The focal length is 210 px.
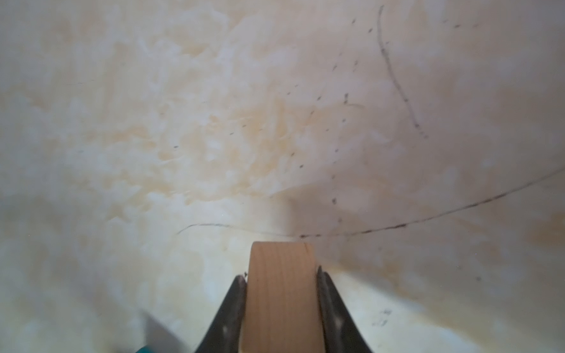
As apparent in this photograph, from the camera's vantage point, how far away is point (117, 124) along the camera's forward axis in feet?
0.539

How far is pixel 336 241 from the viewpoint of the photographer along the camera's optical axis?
114 mm

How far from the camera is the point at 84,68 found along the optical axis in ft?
0.576

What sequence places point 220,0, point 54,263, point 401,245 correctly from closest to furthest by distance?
1. point 401,245
2. point 220,0
3. point 54,263

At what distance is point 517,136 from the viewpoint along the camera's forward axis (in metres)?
0.090

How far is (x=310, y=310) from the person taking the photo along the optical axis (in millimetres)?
79

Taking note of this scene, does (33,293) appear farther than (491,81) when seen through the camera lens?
Yes

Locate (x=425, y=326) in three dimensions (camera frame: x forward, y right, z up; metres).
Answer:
(0.103, 0.065, -0.064)

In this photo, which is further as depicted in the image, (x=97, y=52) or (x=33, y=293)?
(x=33, y=293)

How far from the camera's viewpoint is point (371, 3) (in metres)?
0.104

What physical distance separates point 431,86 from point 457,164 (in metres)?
0.035

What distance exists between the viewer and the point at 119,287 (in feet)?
0.549

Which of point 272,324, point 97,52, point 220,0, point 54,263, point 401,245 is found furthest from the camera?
point 54,263

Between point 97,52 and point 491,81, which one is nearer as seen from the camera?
point 491,81

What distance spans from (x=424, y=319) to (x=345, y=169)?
73 mm

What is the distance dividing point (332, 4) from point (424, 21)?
0.045 metres

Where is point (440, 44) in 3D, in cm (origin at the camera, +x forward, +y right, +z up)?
(9.6, 7.2, 5.6)

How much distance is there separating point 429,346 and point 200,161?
15.0 centimetres

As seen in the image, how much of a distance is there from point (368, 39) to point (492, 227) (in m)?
0.096

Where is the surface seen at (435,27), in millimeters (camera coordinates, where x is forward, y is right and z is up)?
(97, 70, 64)

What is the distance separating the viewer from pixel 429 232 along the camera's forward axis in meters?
0.101

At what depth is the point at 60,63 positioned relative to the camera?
0.610 ft

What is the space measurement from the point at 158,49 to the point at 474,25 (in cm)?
18.3
